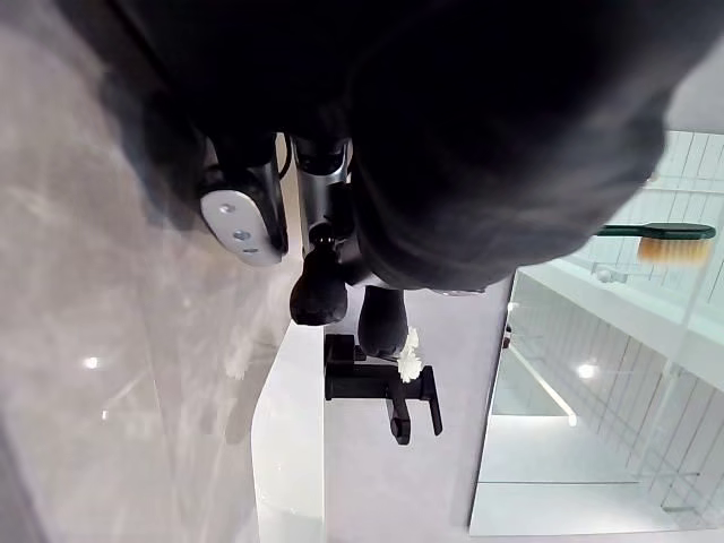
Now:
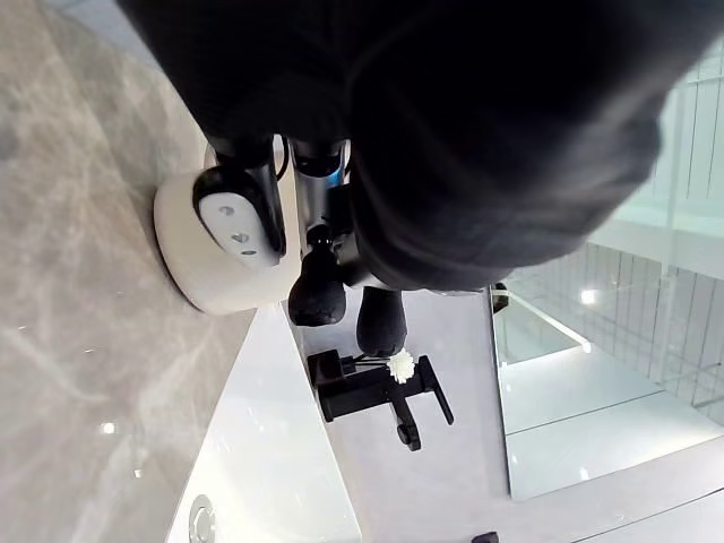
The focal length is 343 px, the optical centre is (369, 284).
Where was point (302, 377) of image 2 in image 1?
[324, 349]
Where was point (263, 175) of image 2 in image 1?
on the gripper
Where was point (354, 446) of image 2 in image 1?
[340, 434]
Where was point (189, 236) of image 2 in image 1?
hidden
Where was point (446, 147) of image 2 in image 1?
on the gripper
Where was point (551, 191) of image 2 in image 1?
on the gripper
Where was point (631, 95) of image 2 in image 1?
on the gripper
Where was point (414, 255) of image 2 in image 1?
on the gripper
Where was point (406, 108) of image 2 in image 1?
on the gripper
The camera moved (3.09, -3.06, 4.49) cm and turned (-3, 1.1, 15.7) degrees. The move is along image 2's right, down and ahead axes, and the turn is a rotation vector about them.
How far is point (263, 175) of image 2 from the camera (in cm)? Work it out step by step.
Same point in image 1: it moves with the camera, so can't triangulate
Estimated depth ≈ 9.4 cm
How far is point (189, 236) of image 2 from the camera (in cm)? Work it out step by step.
Same point in image 1: hidden, so can't triangulate
Estimated depth ≈ 14.0 cm
